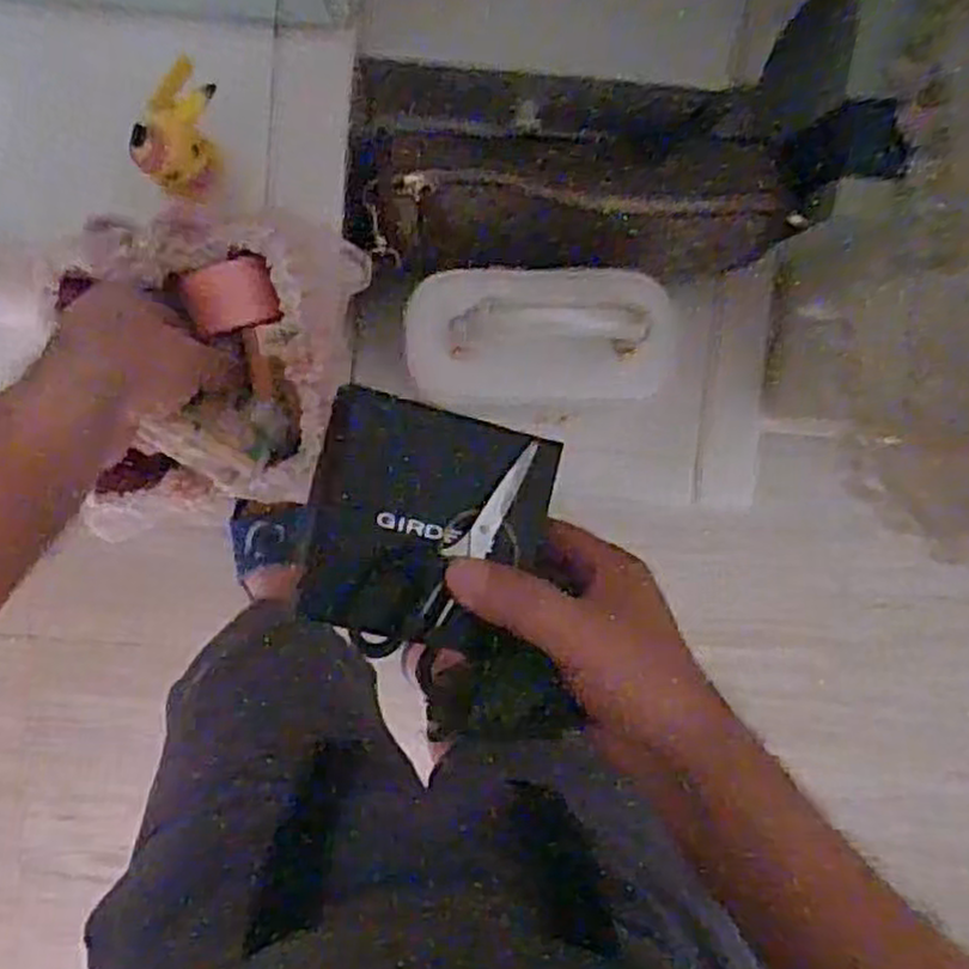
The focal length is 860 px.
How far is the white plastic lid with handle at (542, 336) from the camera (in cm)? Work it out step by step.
Edges: (404, 333), (678, 335)
Real span ~ 17.9 cm
Span in the image = sqrt((678 - 404)**2 + (335 - 333)**2) = 274 px
Distance = focal length * real span / span in the image = 860 * 17.9 / 274 = 56.2 cm
